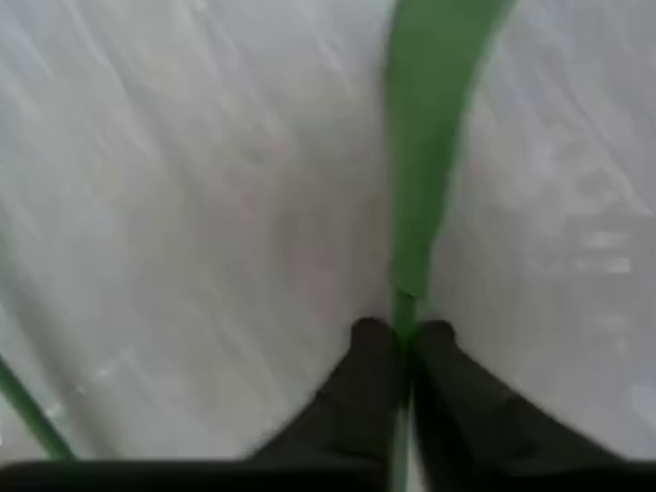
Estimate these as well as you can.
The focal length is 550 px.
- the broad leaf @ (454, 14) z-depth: 8 cm.
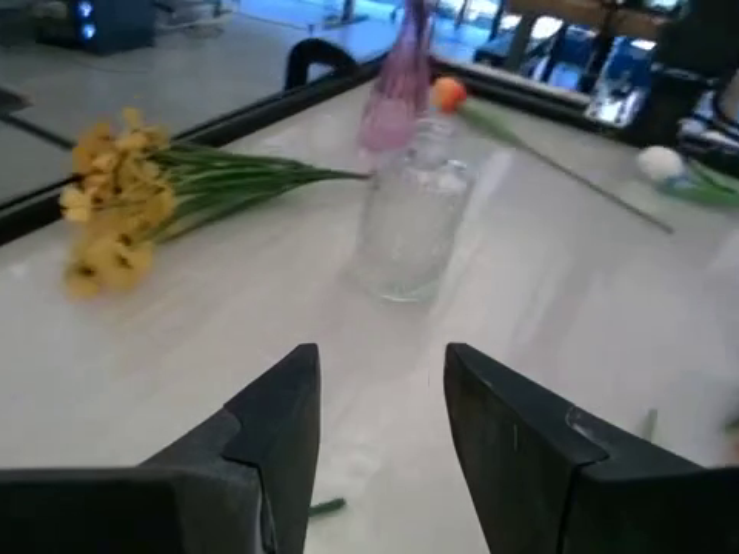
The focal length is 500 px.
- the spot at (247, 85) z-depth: 285 cm.
